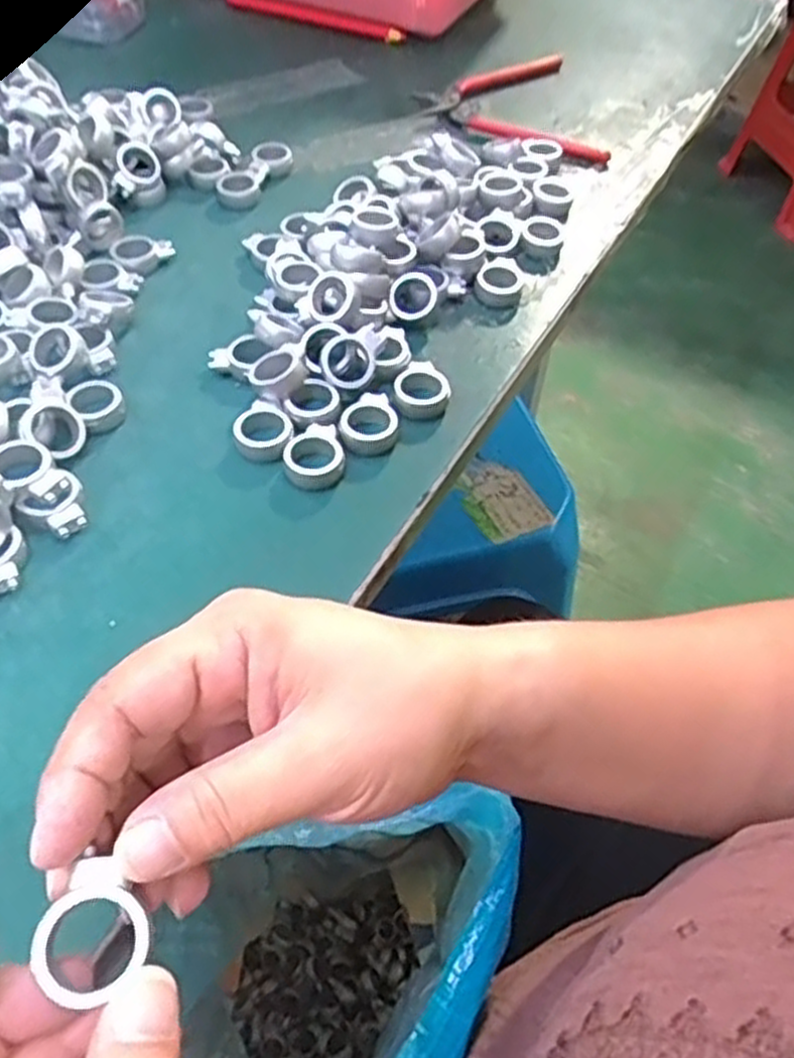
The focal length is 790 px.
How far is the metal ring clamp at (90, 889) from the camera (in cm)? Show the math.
Edge pixels: (121, 871), (45, 997)
Actual size parallel to the image plane ≈ 3.4 cm
Size in the image = √((121 − 45)² + (997 − 871)²) = 147 px
Depth = focal length × actual size / size in the image = 790 × 3.4 / 147 = 18.3 cm
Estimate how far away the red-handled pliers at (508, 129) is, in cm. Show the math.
Edge pixels: (414, 96), (609, 152)
Actual size parallel to the image plane ≈ 14.1 cm
Size in the image = √((609 − 414)² + (152 − 96)²) = 203 px
Depth = focal length × actual size / size in the image = 790 × 14.1 / 203 = 54.9 cm
